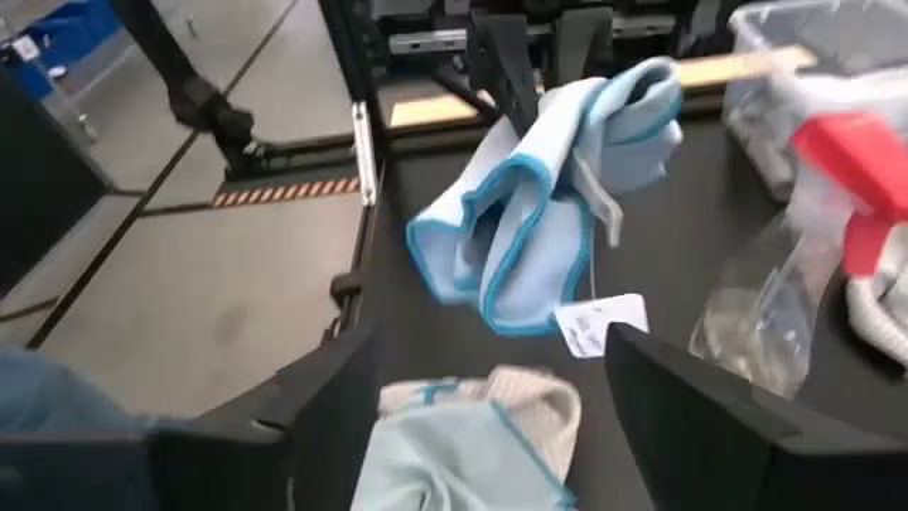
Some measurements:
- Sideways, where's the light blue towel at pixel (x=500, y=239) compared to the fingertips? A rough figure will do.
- 9 mm right
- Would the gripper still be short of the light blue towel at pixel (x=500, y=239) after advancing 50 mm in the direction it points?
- yep
